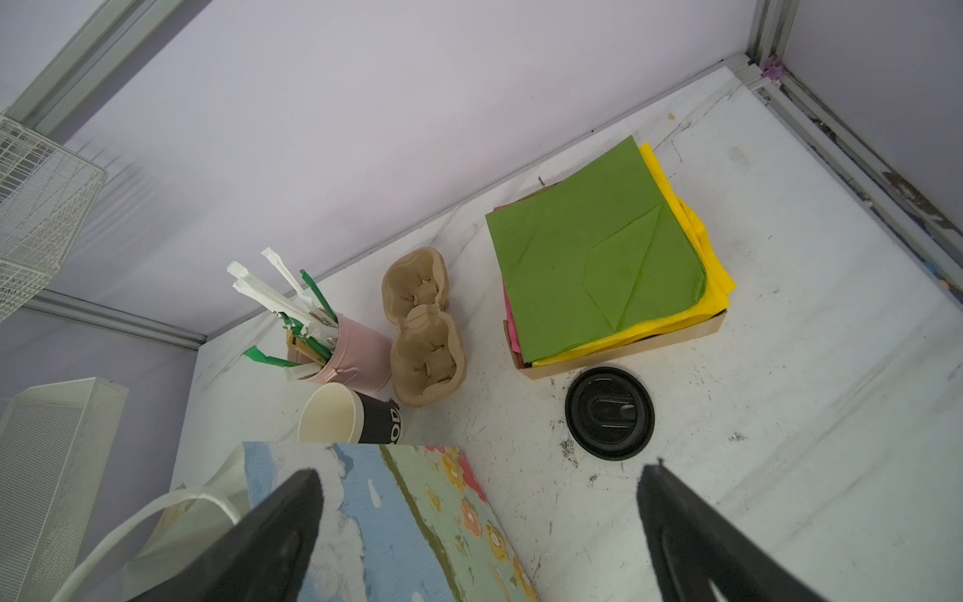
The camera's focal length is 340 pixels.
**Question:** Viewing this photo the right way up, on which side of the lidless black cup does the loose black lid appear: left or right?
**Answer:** Right.

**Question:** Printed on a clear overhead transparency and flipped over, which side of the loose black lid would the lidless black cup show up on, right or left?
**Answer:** Right.

